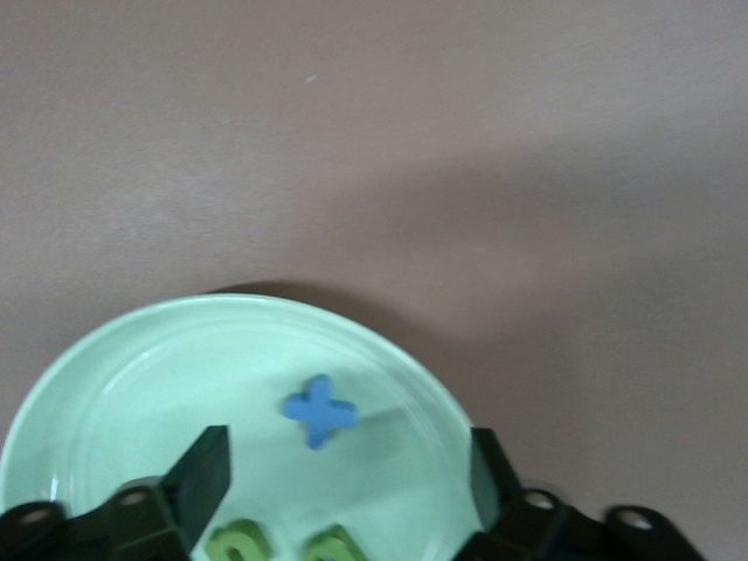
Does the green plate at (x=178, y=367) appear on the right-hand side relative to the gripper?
No
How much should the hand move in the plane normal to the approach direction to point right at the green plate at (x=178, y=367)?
Left 7.3 cm; up 2.6 cm
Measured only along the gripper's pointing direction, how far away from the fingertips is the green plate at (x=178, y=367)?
Around 2.7 cm
